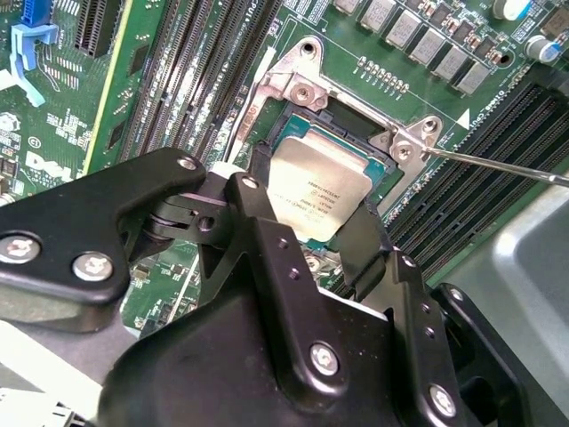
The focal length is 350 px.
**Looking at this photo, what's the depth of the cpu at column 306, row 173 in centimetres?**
The distance between the lens and the cpu at column 306, row 173 is 14.2 cm.

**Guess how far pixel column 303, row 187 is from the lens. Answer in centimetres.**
Looking through the camera, pixel column 303, row 187 is about 14.5 cm away.

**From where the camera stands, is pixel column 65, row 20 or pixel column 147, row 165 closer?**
Between pixel column 65, row 20 and pixel column 147, row 165, the one that comes first in depth is pixel column 147, row 165.

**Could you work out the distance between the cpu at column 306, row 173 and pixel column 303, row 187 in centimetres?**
The distance of the cpu at column 306, row 173 from pixel column 303, row 187 is about 0.6 cm.

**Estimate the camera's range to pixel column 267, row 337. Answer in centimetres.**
The distance from the camera to pixel column 267, row 337 comes out to 6.9 cm.

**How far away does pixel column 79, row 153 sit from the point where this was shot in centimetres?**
The distance from the camera to pixel column 79, row 153 comes out to 15.0 cm.

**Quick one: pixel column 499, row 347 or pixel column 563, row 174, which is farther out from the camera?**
Of pixel column 563, row 174 and pixel column 499, row 347, the camera is farther from pixel column 563, row 174.

